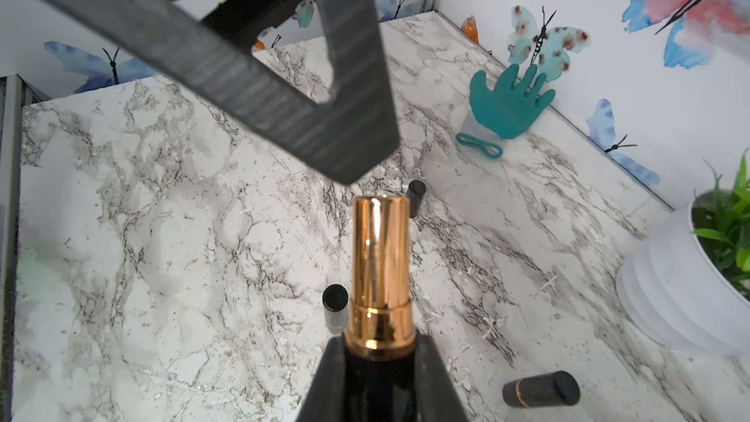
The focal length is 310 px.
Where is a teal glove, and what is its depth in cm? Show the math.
Pixel: (504, 111)
Endpoints: (471, 80), (526, 129)
Size in pixels = √((526 − 471)² + (129 − 80)²) = 74 px
Physical size ≈ 11.6 cm
Distance = focal length × physical size ÷ size in pixels = 310 × 11.6 ÷ 74 = 48.6 cm
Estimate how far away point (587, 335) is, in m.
0.312
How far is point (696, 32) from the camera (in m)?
0.371
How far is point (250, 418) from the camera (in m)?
0.247
